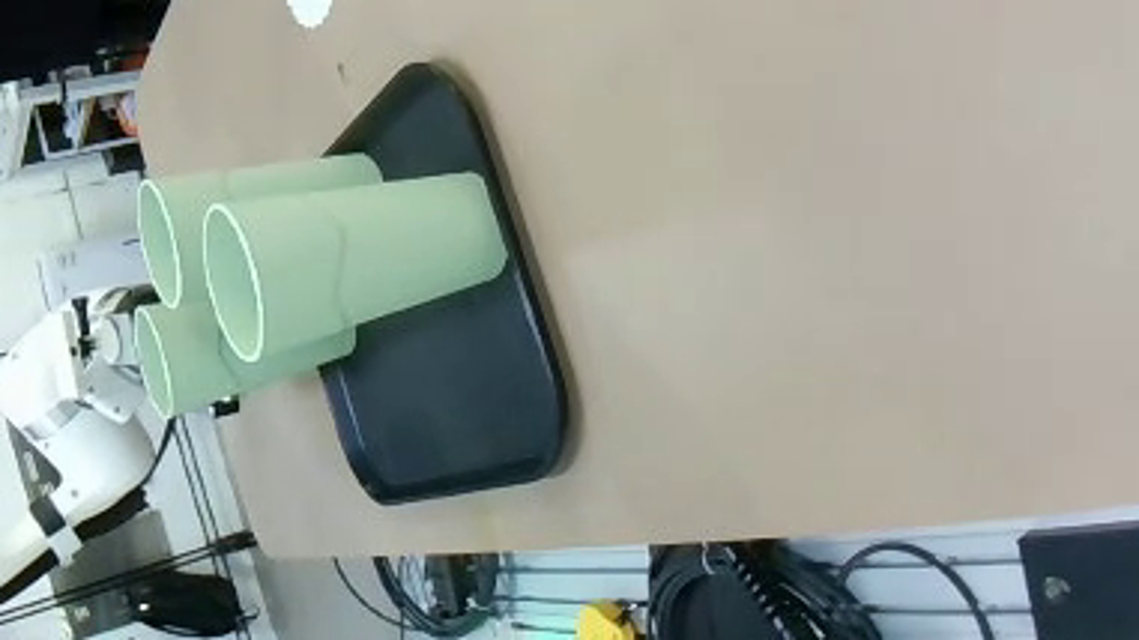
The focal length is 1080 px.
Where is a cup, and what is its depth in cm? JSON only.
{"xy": [300, 267], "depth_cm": 54.6}
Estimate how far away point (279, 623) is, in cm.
439.1
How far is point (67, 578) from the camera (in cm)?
415.9
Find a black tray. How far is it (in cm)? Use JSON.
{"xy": [446, 396], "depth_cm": 73.3}
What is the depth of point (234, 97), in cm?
95.6
